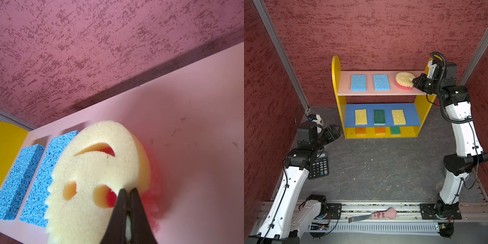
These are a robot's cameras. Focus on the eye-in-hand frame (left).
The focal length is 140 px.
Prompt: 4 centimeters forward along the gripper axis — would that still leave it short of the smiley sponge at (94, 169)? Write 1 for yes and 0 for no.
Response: 0

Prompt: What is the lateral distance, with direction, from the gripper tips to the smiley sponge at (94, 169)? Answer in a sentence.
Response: With respect to the gripper tips, the lateral displacement of the smiley sponge at (94, 169) is 0.024 meters left.

